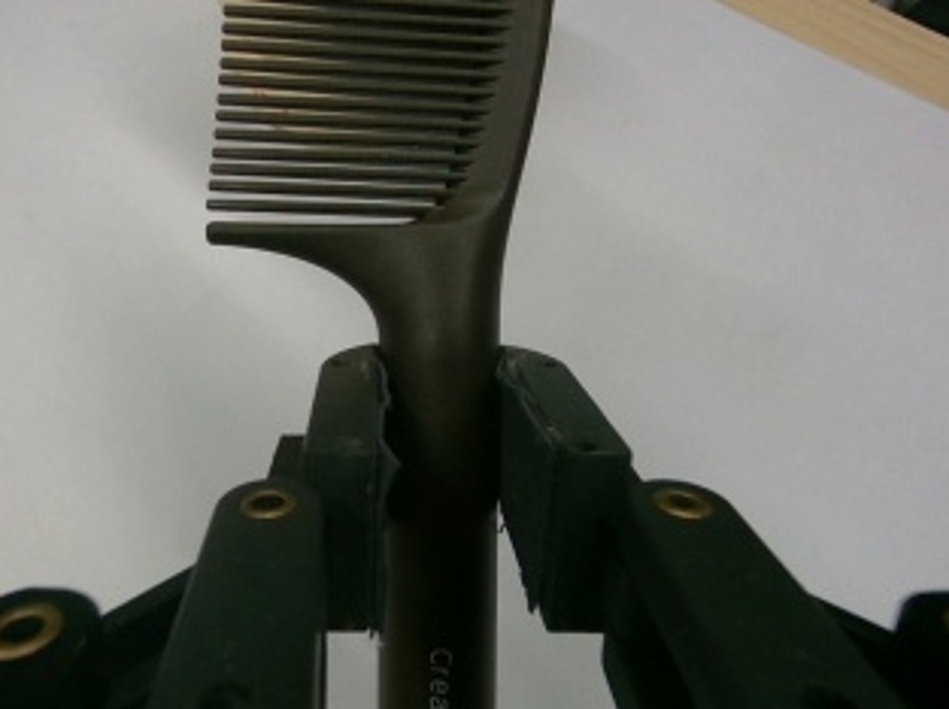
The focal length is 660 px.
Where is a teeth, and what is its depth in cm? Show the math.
Pixel: (359, 80)
Opposite edges: (220, 101), (483, 111)
Apparent size = sqrt((483 - 220)**2 + (111 - 101)**2) = 263 px
Physical size ~ 4.0 cm
Distance = focal length * physical size / apparent size = 660 * 4.0 / 263 = 10.0 cm
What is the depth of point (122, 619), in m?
0.06
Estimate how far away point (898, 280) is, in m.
0.23
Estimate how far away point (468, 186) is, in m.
0.10
